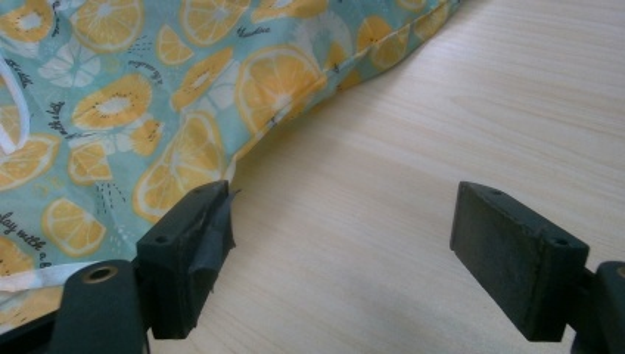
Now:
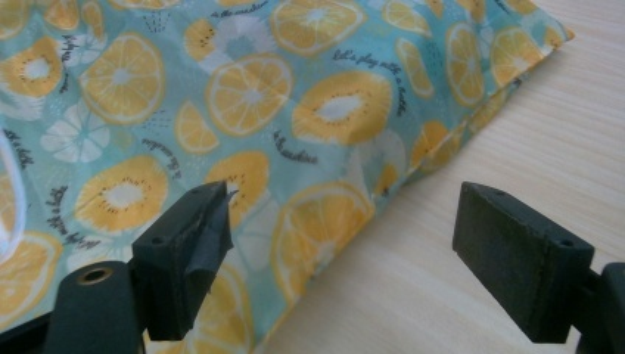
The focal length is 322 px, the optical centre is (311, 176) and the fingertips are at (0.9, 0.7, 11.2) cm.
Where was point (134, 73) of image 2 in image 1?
[116, 5]
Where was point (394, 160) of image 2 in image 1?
[339, 40]
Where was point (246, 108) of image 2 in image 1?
[216, 24]
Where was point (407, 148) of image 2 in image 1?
[352, 33]
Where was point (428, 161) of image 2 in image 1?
[374, 51]
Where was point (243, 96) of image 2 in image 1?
[212, 15]
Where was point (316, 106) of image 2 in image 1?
[269, 4]
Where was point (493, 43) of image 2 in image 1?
out of view
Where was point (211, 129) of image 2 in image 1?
[187, 44]
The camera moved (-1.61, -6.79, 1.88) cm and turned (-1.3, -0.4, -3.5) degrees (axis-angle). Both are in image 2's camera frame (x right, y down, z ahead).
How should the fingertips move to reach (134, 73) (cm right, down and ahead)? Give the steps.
In image 1: (116, 5)
Lens distortion: small
Corrected for the turn = (116, 5) rotated by (1.3, 0.4, 3.5) degrees = (128, -15)
Disparity in y = -15 - 73 = -88 px
Pixels from centre = -15 - 176 = -191 px
Depth = (focal length * move down - pixels from centre * move ahead) / disparity = (322 * (-6.79) - (-191) * 1.88) / (-88) = (-2186.38 - (-359.08)) / (-88) = -1827.3 / (-88) = 20.8 cm
Right of the camera ~ -11.6 cm
Down from the camera ~ -6.8 cm
Offset = (right, down, depth) - fingertips = (-11.6, -6.8, 20.8) - (0.9, 0.7, 11.2) = (-12.5, -7.5, 9.6) cm
Between the fingers? no
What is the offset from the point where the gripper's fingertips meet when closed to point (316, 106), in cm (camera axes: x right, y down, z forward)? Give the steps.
In image 1: (269, 4)
Lens distortion: small
Corrected for the turn = (269, 4) rotated by (1.3, 0.4, 3.5) degrees = (282, -8)
Disparity in y = -8 - 106 = -114 px
Pixels from centre = -8 - 176 = -184 px
Depth = (focal length * move down - pixels from centre * move ahead) / disparity = (322 * (-6.79) - (-184) * 1.88) / (-114) = (-2186.38 - (-345.92)) / (-114) = -1840.46 / (-114) = 16.1 cm
Right of the camera = (x - centre x) * depth / focal length = (316 - 311) * 16.1 / 322 = 0.2 cm
Down from the camera = (y - centre y) * depth / focal length = (106 - 176) * 16.1 / 322 = -3.5 cm
Offset = (right, down, depth) - fingertips = (0.2, -3.5, 16.1) - (0.9, 0.7, 11.2) = (-0.7, -4.2, 4.9) cm
Between the fingers? no
